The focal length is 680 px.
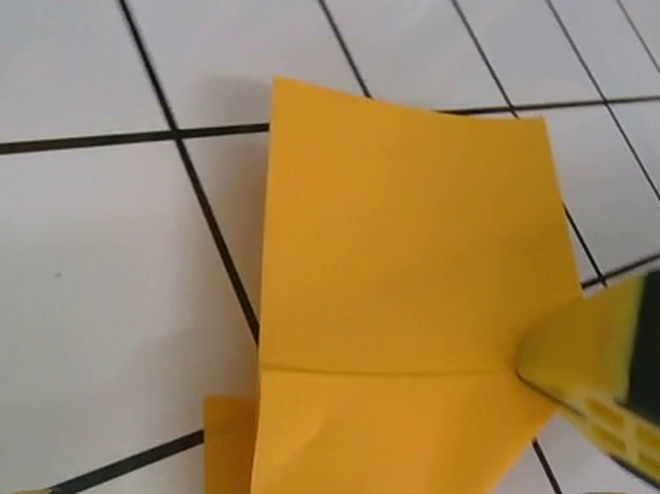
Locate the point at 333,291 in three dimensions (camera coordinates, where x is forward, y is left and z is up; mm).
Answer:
(204, -1, -14)

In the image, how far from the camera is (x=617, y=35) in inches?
19.14

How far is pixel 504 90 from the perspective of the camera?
37.0 centimetres

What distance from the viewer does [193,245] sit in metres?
0.222

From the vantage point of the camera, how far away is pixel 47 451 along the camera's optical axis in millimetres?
171

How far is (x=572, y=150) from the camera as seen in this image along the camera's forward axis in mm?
383

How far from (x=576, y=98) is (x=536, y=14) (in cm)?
6.3

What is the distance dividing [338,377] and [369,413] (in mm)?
13

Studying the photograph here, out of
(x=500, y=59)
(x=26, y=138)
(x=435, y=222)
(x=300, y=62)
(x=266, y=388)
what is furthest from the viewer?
(x=500, y=59)

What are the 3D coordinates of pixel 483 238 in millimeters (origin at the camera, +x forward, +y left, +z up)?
(230, -51, 3)

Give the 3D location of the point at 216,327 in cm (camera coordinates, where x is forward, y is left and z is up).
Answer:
(21.3, 3.6, -2.6)

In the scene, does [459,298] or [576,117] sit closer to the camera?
[459,298]

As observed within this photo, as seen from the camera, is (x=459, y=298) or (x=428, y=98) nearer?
(x=459, y=298)

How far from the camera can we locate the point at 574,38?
17.53 inches

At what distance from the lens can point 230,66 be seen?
10.51 inches

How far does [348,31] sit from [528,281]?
0.155m

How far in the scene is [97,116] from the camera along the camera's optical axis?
224 mm

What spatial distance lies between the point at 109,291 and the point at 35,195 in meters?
0.036

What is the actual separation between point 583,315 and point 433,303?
0.155 ft

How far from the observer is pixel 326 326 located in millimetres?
198

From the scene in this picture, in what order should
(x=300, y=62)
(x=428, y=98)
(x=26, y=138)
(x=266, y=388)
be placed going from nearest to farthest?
1. (x=266, y=388)
2. (x=26, y=138)
3. (x=300, y=62)
4. (x=428, y=98)

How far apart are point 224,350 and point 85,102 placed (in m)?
0.094
